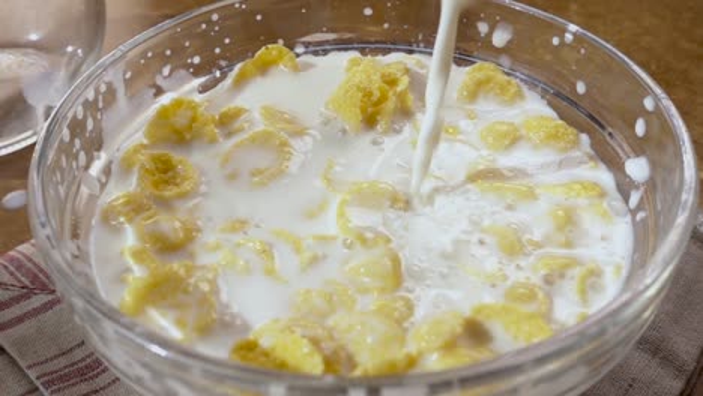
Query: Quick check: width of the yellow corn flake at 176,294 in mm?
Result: 18 mm
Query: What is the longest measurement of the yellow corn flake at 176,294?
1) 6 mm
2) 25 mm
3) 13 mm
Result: 2) 25 mm
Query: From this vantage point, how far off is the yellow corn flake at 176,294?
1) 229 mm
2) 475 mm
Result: 2) 475 mm
